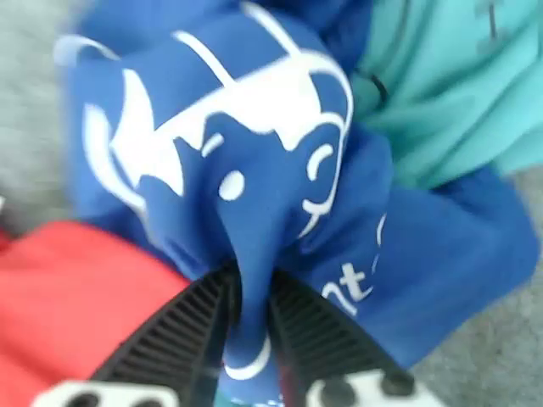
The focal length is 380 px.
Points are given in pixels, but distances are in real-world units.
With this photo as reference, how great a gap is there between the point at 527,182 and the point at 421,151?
6.4 centimetres

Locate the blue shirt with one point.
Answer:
(255, 160)

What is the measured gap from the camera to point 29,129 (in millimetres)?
209

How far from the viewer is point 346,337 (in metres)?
0.09

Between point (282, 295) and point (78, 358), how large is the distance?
0.12 metres

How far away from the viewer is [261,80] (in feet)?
0.35

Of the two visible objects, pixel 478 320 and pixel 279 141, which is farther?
pixel 478 320

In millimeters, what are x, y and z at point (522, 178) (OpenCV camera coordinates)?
(121, -12, 184)

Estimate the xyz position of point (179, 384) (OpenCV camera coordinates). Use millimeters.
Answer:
(-19, 38, 80)

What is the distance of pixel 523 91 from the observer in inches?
6.17

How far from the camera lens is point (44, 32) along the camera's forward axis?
0.20 meters

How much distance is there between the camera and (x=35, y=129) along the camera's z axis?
20.9 cm

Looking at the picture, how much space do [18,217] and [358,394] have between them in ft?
0.71

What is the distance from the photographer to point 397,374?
78 mm

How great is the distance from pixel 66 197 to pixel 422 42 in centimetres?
19.3

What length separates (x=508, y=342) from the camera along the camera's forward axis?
0.634ft

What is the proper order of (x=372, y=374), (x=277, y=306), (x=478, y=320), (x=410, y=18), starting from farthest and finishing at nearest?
1. (x=478, y=320)
2. (x=410, y=18)
3. (x=277, y=306)
4. (x=372, y=374)

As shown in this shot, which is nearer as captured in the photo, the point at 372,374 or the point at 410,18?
the point at 372,374
